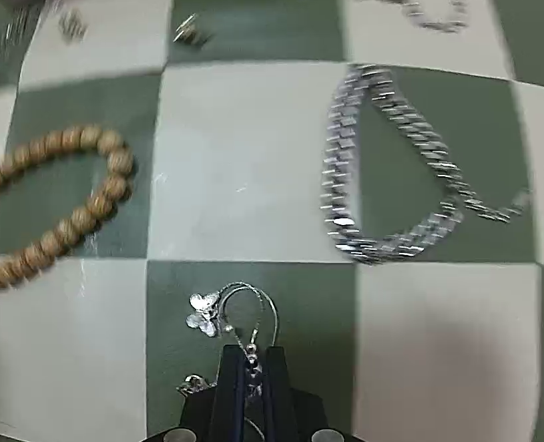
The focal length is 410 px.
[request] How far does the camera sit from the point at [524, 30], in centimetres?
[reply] Roughly 17.4 cm from the viewpoint.
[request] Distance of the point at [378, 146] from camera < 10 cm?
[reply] Nope
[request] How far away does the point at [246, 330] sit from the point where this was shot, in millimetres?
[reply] Around 154 mm.
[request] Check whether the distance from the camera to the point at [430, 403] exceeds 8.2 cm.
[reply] Yep
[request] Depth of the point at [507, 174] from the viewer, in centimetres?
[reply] Around 16.0 cm.
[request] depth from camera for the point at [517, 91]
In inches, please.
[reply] It's 6.6 in away.
